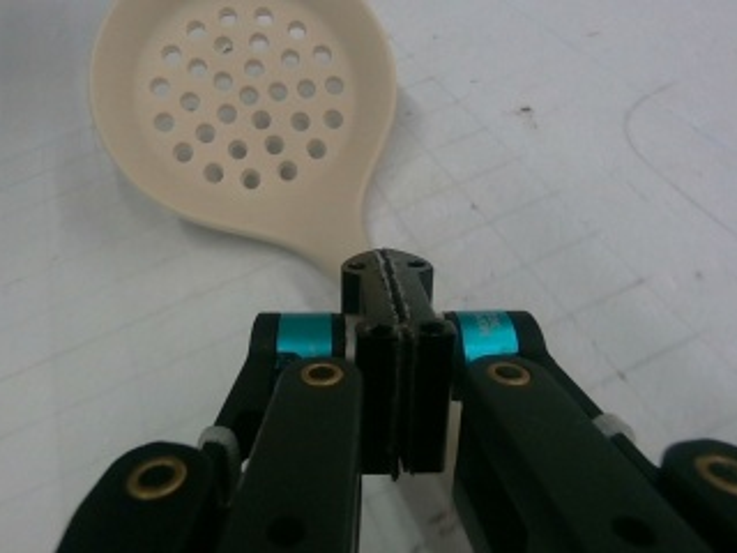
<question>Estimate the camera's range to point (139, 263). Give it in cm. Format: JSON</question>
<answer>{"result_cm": 16.3}</answer>
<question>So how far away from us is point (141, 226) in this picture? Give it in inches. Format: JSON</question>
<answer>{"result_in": 6.8}</answer>
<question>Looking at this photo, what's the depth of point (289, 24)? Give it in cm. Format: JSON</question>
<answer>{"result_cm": 16.9}</answer>
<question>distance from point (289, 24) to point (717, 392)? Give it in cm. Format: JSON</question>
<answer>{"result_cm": 16.3}</answer>
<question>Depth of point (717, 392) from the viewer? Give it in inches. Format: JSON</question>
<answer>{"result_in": 4.7}</answer>
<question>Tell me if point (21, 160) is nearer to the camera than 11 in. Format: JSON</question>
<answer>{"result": true}</answer>
